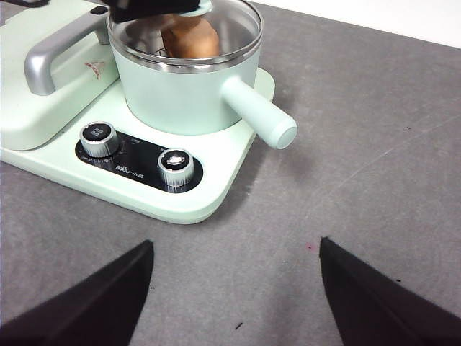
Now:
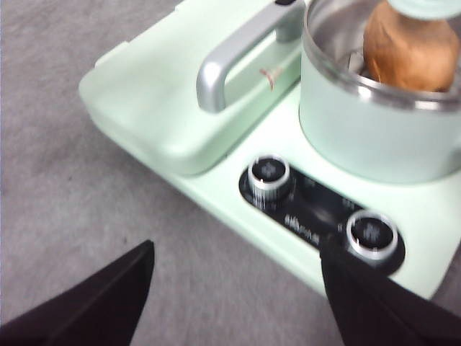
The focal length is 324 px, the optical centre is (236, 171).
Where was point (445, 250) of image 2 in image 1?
[227, 167]
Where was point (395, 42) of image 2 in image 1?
[176, 36]
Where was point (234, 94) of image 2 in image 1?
[63, 80]
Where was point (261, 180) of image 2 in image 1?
[93, 141]
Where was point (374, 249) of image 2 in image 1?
[179, 170]
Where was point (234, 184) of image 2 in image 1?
[71, 150]
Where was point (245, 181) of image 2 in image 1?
[80, 147]
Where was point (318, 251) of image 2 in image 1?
[143, 185]
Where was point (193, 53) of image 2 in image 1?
[24, 54]
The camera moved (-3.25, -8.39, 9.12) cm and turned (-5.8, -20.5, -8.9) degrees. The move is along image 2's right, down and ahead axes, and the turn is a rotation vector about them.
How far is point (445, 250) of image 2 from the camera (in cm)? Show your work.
Match in image 1: (227, 167)
Lens distortion: small
Corrected for the turn = (227, 167) rotated by (5.8, 20.5, 8.9) degrees = (350, 141)
Parallax in y = 141 − 250 = -109 px
Pixels from centre = 141 − 171 = -30 px
Depth = (focal length × move down − pixels from centre × move ahead) ÷ parallax = (324 × (-8.39) − (-30) × 9.12) ÷ (-109) = (-2718.36 − (-273.6)) ÷ (-109) = -2444.76 ÷ (-109) = 22.4 cm
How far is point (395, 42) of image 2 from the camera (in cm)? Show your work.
Match in image 1: (176, 36)
Lens distortion: small
Corrected for the turn = (176, 36) rotated by (5.8, 20.5, 8.9) degrees = (319, -5)
Parallax in x = 319 − 395 = -76 px
Pixels from centre = 319 − 236 = 83 px
Depth = (focal length × move right − pixels from centre × move ahead) ÷ parallax = (324 × (-3.25) − 83 × 9.12) ÷ (-76) = (-1053 − 756.96) ÷ (-76) = -1809.96 ÷ (-76) = 23.8 cm
